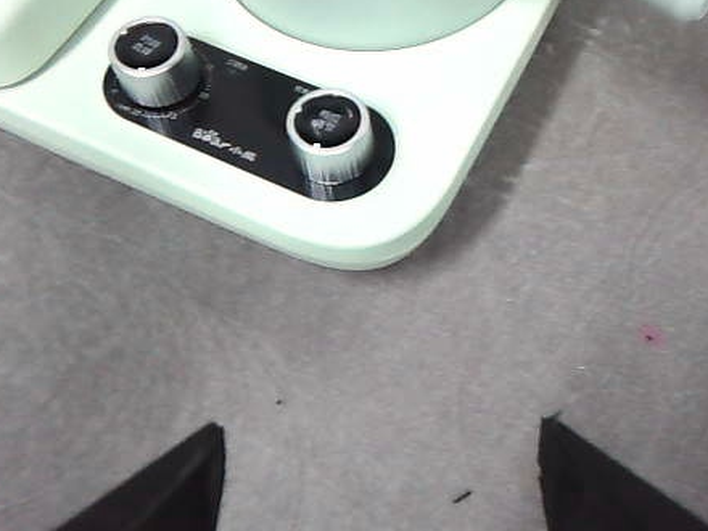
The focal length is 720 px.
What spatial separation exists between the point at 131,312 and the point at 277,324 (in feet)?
0.223

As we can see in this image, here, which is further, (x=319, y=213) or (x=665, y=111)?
(x=665, y=111)

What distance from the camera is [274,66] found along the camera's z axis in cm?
32.4

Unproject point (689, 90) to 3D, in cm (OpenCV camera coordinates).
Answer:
(17.3, -9.0, 37.2)

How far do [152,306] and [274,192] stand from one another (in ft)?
0.292

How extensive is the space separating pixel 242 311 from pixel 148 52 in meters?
0.118

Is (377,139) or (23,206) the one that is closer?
(377,139)

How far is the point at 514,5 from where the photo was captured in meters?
0.331

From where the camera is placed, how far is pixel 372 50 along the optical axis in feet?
1.063

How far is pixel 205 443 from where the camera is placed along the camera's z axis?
0.112 metres

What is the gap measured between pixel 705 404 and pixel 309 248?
0.580 ft

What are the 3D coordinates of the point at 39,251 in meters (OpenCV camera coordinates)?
(-0.150, -0.007, 0.354)

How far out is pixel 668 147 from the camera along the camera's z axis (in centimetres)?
35.7

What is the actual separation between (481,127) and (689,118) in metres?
0.131

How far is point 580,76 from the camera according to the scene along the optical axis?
381 millimetres

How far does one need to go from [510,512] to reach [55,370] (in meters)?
0.205

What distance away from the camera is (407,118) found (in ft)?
1.007

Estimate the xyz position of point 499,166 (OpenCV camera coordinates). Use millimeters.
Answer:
(73, -49, 359)

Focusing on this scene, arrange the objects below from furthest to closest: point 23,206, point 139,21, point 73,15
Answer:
1. point 23,206
2. point 73,15
3. point 139,21

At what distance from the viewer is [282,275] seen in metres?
0.340

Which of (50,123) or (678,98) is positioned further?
(678,98)

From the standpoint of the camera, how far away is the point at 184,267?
0.345 meters

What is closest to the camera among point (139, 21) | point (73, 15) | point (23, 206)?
point (139, 21)
